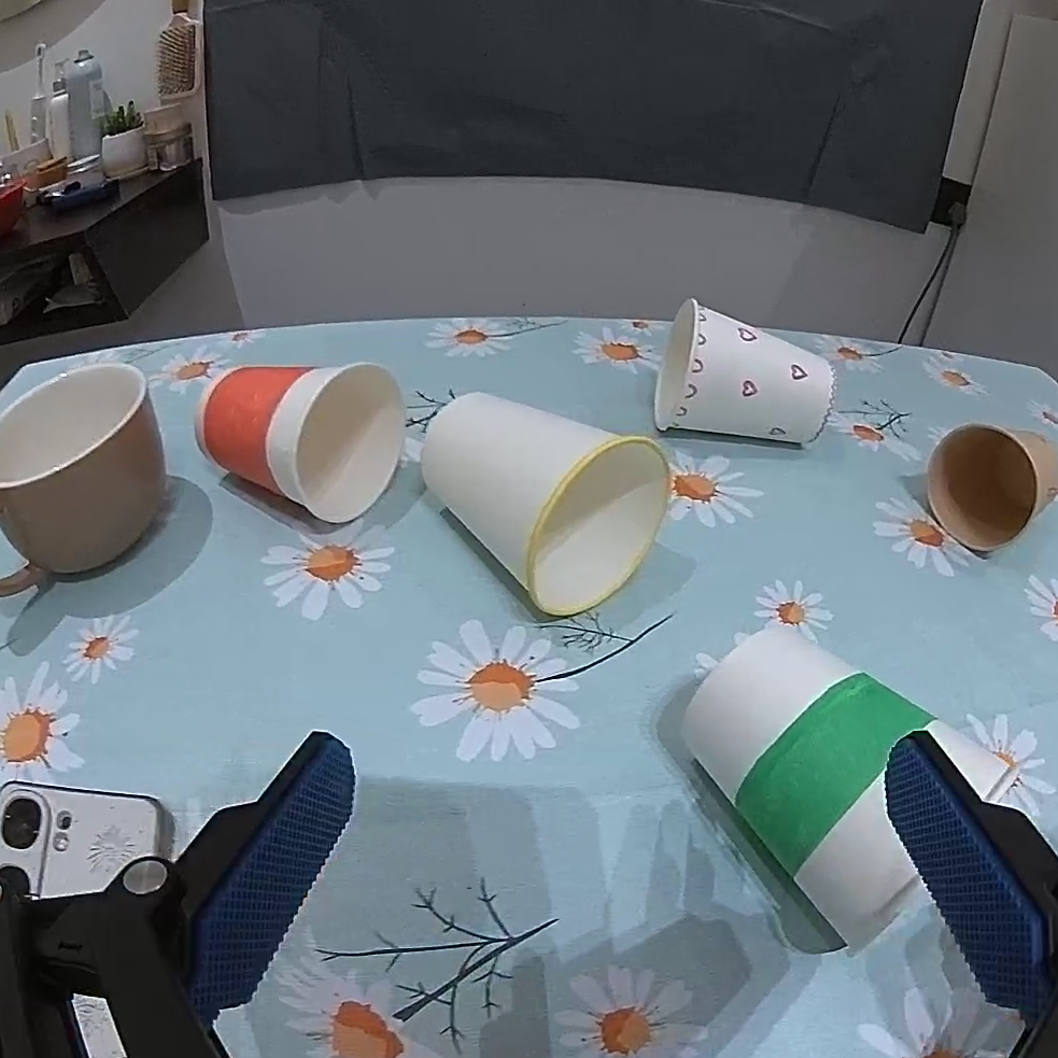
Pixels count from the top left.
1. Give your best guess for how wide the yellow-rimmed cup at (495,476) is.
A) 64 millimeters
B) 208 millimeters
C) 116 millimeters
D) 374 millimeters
A)
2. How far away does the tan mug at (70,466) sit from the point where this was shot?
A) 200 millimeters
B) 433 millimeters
A)
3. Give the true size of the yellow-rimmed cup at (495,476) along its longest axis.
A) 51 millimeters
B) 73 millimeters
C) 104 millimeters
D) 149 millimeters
C)
